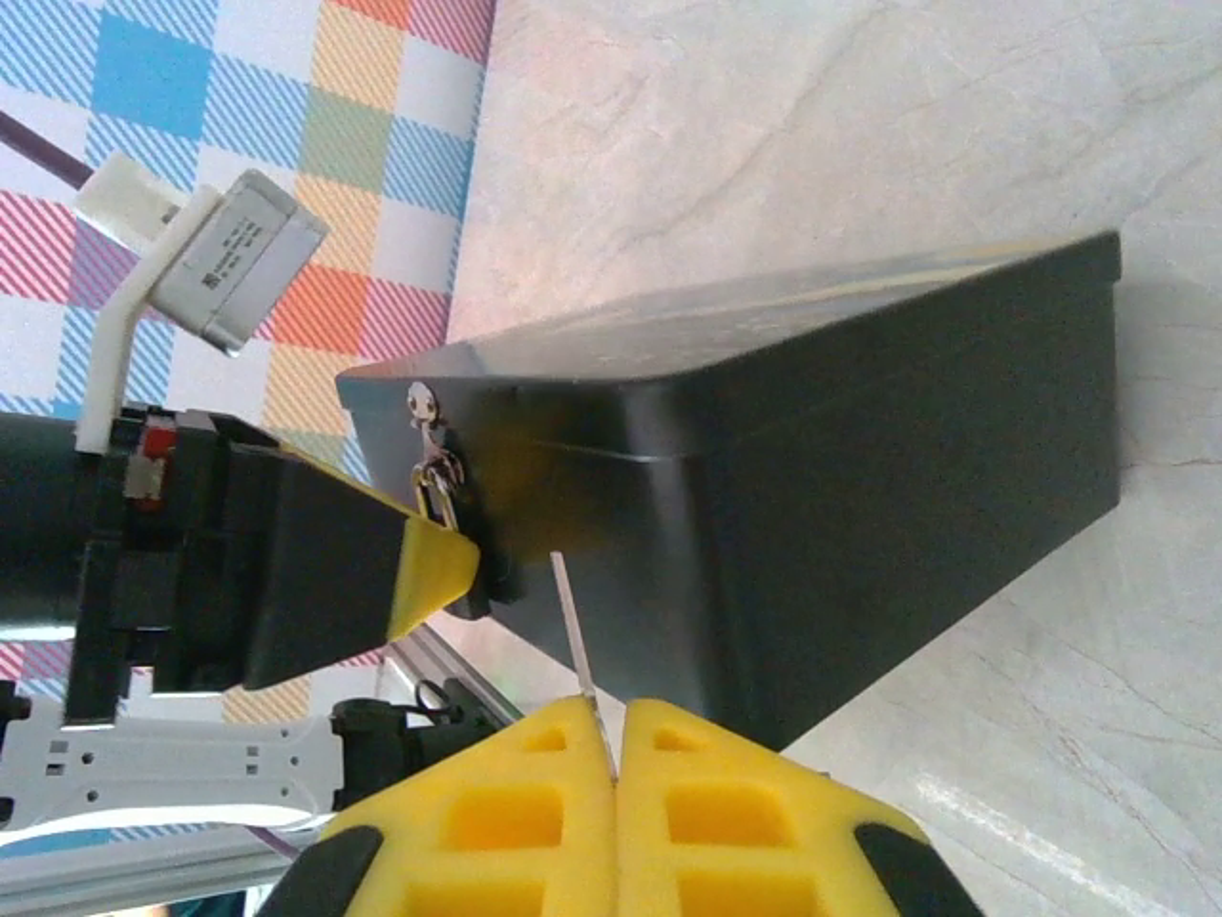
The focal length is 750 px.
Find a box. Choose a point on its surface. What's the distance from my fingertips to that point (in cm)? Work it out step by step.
Where the fingertips would meet: at (614, 744), depth ≈ 9.3 cm
Box: at (783, 472), depth ≈ 14.8 cm
Forward = object depth - fingertip depth = 14.8 - 9.3 = 5.5 cm
Right of the fingertips ≈ 3.4 cm
Down from the fingertips ≈ -3.3 cm
Straight-line distance = √(forward² + right² + down²) = √(5.5² + 3.4² + (-3.3)²) = 7.3 cm
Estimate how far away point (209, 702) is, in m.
0.774
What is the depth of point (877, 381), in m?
0.163
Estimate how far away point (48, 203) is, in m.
0.656
